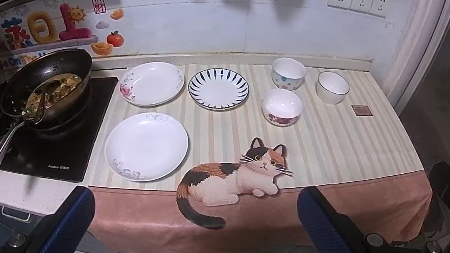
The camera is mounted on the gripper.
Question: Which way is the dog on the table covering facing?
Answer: It's a cat, not a dog.

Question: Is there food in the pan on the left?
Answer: Yes, the pan has some food in it.

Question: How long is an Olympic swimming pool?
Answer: An Olympic swimming pool is 50 metres long.

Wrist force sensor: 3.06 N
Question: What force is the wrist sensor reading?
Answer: The wrist sensor is reading 3.06 N.

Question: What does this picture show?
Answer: It shows a kitchen counter with plates and bowls set out on a striped covering, next to a black cooktop.

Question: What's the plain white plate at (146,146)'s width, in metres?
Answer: 0.214 m.

